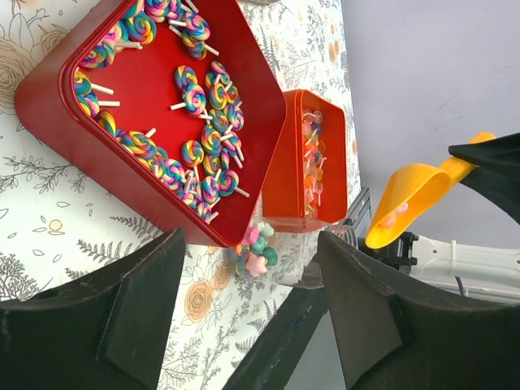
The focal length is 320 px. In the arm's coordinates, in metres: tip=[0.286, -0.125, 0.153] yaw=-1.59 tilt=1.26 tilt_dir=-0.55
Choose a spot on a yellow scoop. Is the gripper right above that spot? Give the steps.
Yellow scoop: pixel (419, 184)
Going straight down, the gripper lands at: (86, 231)
Offset right in the picture: about 0.202 m
Offset up in the picture: about 0.044 m
Picture right, in the arm's axes = (cos(yaw), sin(yaw)) = (cos(-1.59), sin(-1.59)) = (-0.019, -1.000)
Picture up, in the arm's axes = (-sin(yaw), cos(yaw)) = (1.000, -0.019)
Move = offset right * picture right + offset up * picture up = 0.202 * (-0.019, -1.000) + 0.044 * (1.000, -0.019) = (0.040, -0.203) m
New position = tip + move = (0.286, -0.125) + (0.040, -0.203) = (0.326, -0.328) m
Distance to move = sqrt(0.040^2 + (-0.203)^2) = 0.207 m
Lined up (within 0.02 m)? 0.207 >= 0.02, so no
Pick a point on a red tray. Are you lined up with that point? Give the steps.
Red tray: pixel (140, 76)
Going straight down, the gripper lands at: (86, 231)
Offset right in the picture: about 0.034 m
Offset up in the picture: about 0.125 m
Picture right, in the arm's axes = (cos(yaw), sin(yaw)) = (cos(-1.59), sin(-1.59)) = (-0.019, -1.000)
Picture up, in the arm's axes = (-sin(yaw), cos(yaw)) = (1.000, -0.019)
Move = offset right * picture right + offset up * picture up = 0.034 * (-0.019, -1.000) + 0.125 * (1.000, -0.019) = (0.124, -0.036) m
New position = tip + move = (0.286, -0.125) + (0.124, -0.036) = (0.410, -0.161) m
Distance to move = sqrt(0.124^2 + (-0.036)^2) = 0.129 m
Lined up (within 0.02 m)? 0.129 >= 0.02, so no
